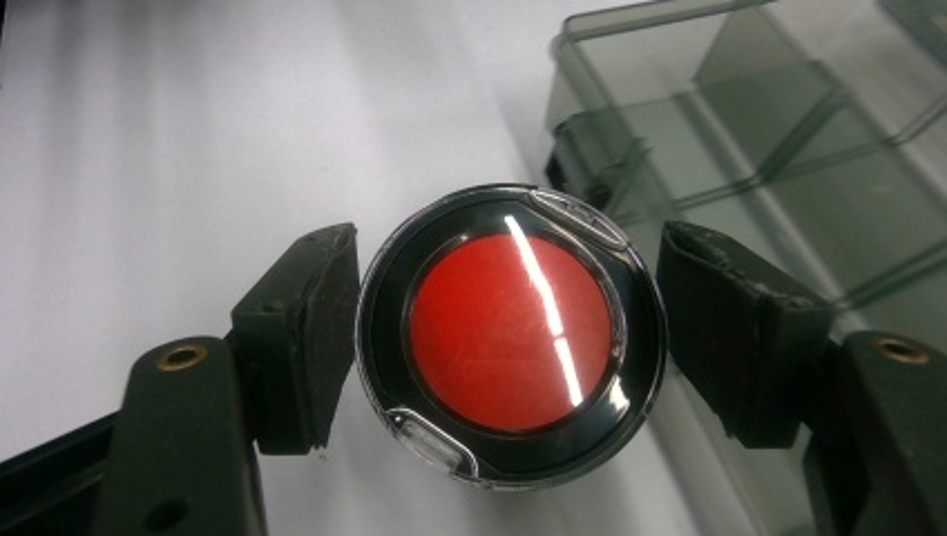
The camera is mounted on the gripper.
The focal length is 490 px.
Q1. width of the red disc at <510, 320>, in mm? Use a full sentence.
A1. The width across the red disc at <510, 320> works out to 34 millimetres.

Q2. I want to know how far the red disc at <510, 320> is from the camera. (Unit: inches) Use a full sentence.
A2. Relative to the camera, the red disc at <510, 320> sits at a depth of 3.4 inches.

